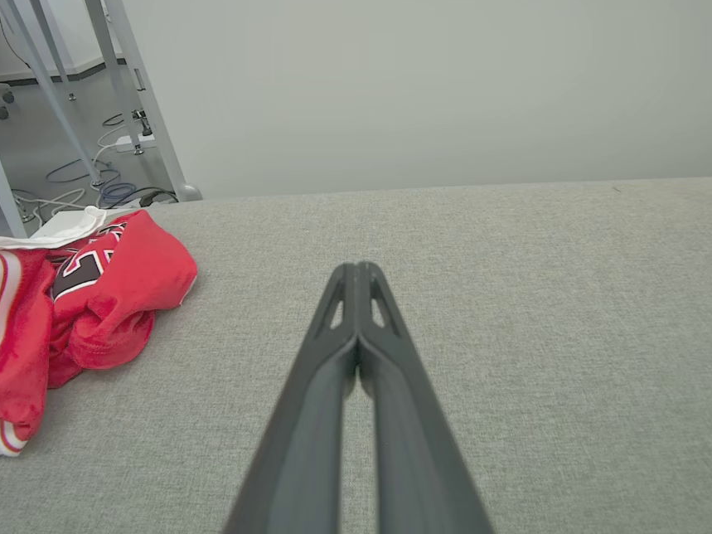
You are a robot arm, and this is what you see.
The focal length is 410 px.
I'm trying to figure out if the point at (160,63) or the point at (279,367) is closer to the camera. Which?
the point at (279,367)

Where along the depth axis is the point at (99,176), counting from the camera?
53.3 in from the camera.

how far away is the point at (109,504) from the camera in this shot
8.5 in from the camera.

